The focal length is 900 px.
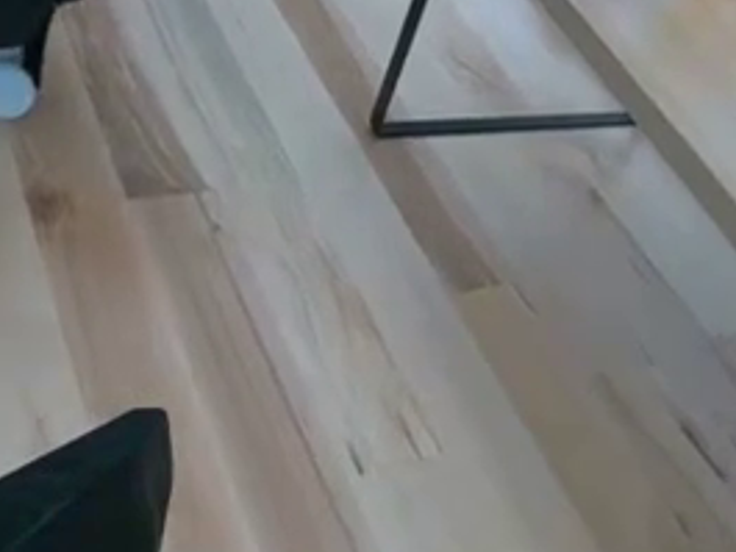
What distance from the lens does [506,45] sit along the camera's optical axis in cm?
60.8

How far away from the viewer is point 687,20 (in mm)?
362

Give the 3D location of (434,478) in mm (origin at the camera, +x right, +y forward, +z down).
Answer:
(27, 359, 82)

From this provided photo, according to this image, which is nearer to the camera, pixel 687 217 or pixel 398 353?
pixel 398 353

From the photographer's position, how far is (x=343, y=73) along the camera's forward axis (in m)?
0.534

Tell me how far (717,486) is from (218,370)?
22.5 centimetres

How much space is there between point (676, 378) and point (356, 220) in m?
0.175

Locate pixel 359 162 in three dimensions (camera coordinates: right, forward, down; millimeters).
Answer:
(-4, 481, -61)

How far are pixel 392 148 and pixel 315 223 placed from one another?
8.2cm

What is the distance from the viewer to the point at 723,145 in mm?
304

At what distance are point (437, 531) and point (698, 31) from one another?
22.2cm

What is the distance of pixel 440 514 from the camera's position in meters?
0.349

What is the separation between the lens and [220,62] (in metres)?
0.509

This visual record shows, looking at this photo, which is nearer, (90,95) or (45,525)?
(45,525)

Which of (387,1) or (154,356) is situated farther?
(387,1)

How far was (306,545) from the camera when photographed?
0.325 meters

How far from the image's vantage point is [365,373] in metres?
0.386

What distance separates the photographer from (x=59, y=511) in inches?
3.04

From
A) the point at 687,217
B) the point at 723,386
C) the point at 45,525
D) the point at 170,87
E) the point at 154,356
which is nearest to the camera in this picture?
the point at 45,525

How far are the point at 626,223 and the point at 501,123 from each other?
3.77 inches

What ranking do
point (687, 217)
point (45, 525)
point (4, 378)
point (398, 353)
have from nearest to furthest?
point (45, 525)
point (4, 378)
point (398, 353)
point (687, 217)

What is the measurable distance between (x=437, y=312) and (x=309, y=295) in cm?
6.1

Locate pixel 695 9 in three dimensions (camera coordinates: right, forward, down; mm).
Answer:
(136, 370, -110)
